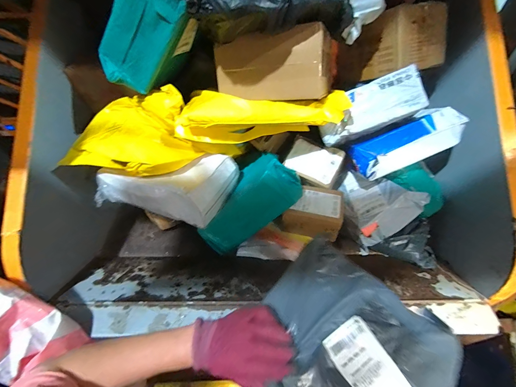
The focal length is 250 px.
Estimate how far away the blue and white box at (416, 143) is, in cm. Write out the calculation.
Edges: (355, 164), (465, 116)
Real size ≈ 28.7 cm
Size in the image = √((465 − 355)² + (164 − 116)²) = 120 px
Depth = focal length × real size / size in the image = 250 × 28.7 / 120 = 59.8 cm
